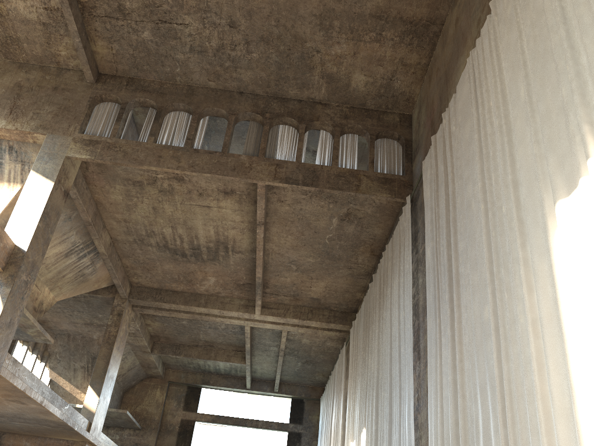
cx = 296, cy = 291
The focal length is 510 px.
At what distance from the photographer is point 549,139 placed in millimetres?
5207

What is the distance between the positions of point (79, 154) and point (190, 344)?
12.6 metres

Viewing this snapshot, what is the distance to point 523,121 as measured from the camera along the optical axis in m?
5.97

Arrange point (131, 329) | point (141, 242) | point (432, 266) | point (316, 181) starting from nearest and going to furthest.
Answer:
point (432, 266)
point (316, 181)
point (141, 242)
point (131, 329)

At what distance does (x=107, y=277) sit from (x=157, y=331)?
503 centimetres

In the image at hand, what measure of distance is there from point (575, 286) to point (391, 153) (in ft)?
29.8

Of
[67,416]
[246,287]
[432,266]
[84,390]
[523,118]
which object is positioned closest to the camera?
[523,118]

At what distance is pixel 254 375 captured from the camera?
25836 mm

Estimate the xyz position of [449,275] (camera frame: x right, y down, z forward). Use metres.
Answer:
(2.37, -0.26, 7.91)

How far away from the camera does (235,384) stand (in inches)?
1034

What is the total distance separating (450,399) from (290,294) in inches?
432

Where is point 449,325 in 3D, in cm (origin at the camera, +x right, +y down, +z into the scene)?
(226, 50, 756)

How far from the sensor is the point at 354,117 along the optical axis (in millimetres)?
12838

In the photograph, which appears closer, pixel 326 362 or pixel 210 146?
pixel 210 146

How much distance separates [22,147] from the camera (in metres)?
12.1

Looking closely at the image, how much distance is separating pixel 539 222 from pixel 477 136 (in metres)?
2.56

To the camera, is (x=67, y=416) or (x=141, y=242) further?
(x=141, y=242)

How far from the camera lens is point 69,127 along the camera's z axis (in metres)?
11.9

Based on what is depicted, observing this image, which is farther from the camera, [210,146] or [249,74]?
[210,146]

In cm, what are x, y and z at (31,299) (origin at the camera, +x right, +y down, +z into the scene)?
(-759, 21, 1458)

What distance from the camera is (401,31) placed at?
11.1 m

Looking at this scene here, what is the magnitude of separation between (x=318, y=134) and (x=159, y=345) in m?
12.0

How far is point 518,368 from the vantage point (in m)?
5.34
